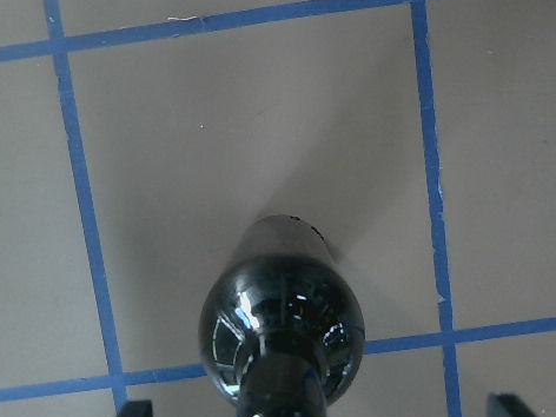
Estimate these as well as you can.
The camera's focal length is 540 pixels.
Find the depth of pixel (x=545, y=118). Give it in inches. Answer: 14.4 inches
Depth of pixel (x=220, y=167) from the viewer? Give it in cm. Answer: 37.3 centimeters
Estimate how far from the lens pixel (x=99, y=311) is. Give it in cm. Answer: 39.0 centimeters
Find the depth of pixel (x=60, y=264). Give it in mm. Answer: 385 millimeters
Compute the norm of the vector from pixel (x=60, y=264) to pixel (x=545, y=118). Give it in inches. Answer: 13.7 inches
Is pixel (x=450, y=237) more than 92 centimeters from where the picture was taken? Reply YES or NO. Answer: NO
